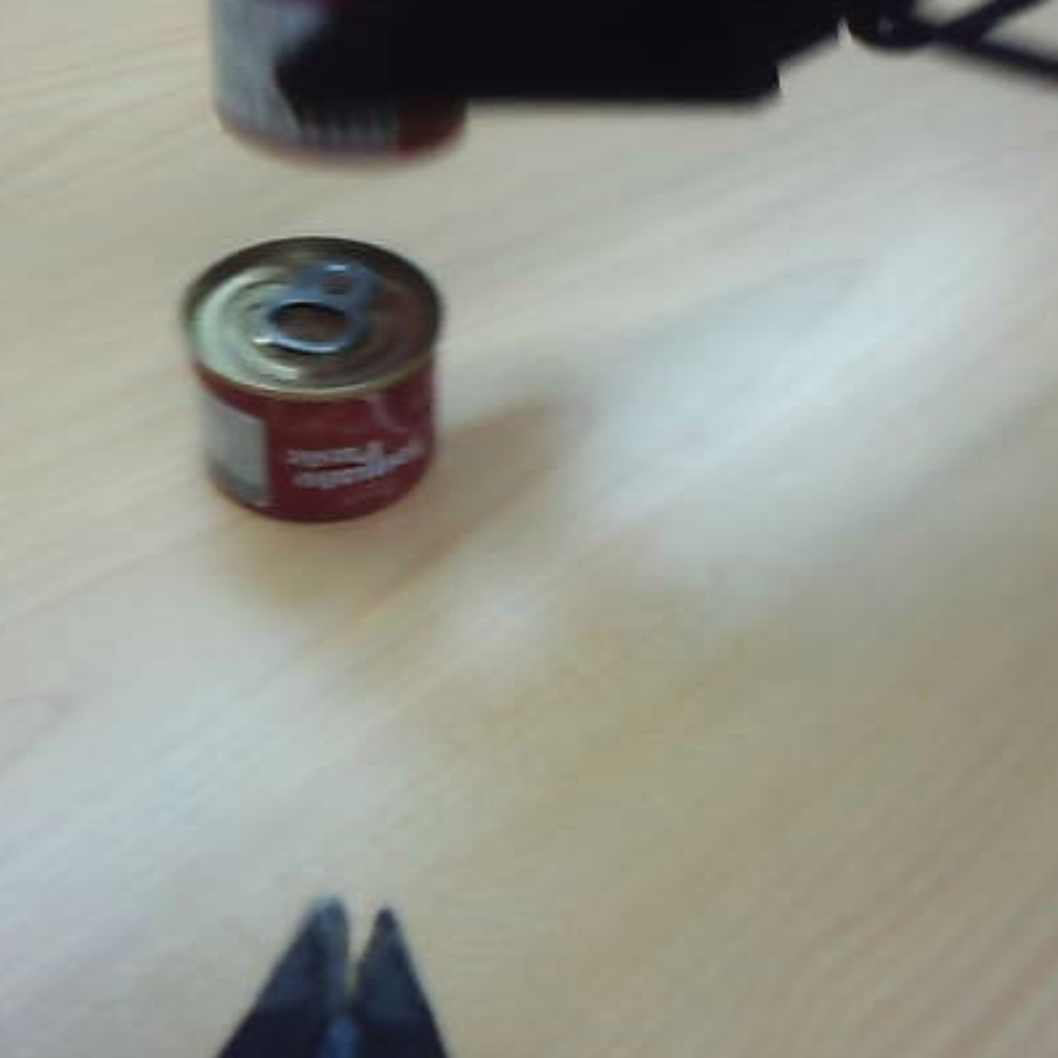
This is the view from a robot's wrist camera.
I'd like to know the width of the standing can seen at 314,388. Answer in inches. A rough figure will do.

Best guess: 2 inches.

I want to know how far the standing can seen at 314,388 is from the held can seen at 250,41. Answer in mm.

Around 66 millimeters.

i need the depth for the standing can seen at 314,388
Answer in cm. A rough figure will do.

The camera is 24 centimeters from the standing can seen at 314,388.

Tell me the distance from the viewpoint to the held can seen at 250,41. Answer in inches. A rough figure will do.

Approximately 9 inches.

